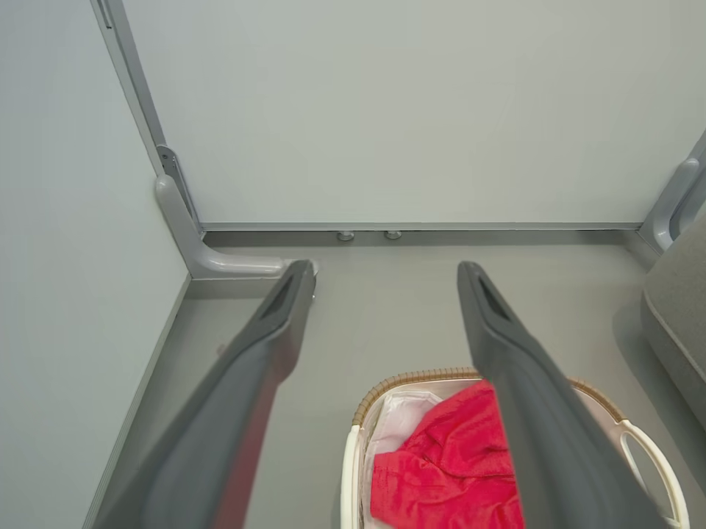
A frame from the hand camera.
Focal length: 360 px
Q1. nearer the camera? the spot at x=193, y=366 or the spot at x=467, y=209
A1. spot at x=193, y=366

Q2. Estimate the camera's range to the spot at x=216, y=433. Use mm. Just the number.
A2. 64

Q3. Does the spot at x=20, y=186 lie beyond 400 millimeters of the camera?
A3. No

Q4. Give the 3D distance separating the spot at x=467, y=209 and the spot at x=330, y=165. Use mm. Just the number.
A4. 280

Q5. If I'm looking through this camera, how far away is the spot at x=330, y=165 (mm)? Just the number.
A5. 617

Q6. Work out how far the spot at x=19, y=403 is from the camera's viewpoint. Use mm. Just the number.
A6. 286

